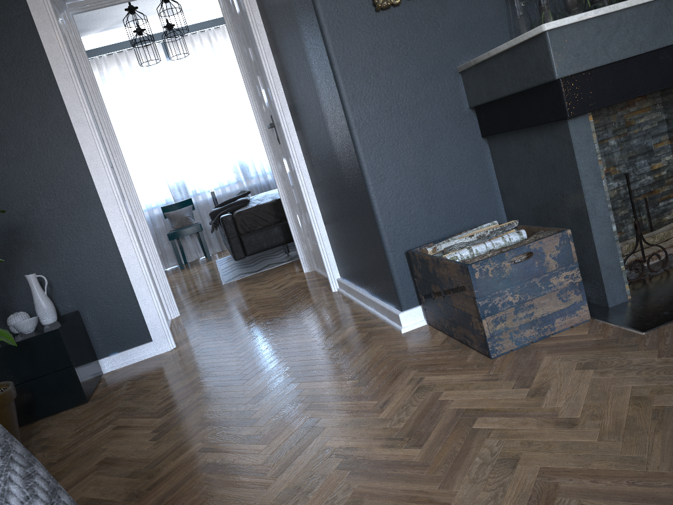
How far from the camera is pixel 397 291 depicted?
2.42 meters

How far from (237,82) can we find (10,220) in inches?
198

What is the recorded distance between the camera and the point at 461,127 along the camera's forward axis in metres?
2.41

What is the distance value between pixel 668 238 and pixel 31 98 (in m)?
3.09

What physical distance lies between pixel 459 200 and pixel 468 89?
1.48ft

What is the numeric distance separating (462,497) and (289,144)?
8.17ft

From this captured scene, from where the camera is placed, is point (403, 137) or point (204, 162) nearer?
point (403, 137)

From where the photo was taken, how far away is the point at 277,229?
5154 mm

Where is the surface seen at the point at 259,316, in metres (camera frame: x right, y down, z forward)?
(-0.46, 0.33, 3.47)

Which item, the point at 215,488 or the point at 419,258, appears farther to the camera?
the point at 419,258

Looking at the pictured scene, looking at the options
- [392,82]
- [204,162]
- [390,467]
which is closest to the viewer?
[390,467]

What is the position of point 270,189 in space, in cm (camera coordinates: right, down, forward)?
(-89, -97, 782)

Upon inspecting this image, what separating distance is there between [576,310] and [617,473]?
33.0 inches

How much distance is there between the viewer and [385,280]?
254 cm

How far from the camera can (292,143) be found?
3.36m

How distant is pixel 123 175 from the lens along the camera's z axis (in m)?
4.04

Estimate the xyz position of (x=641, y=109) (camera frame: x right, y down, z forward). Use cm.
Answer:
(133, -67, 255)

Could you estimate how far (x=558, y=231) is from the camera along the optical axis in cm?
195

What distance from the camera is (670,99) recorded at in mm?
2520

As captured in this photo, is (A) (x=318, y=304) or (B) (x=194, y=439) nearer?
(B) (x=194, y=439)

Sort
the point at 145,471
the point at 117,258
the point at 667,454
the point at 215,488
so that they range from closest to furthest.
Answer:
1. the point at 667,454
2. the point at 215,488
3. the point at 145,471
4. the point at 117,258

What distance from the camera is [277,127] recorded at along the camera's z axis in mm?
4061

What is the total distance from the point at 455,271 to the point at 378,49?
38.0 inches
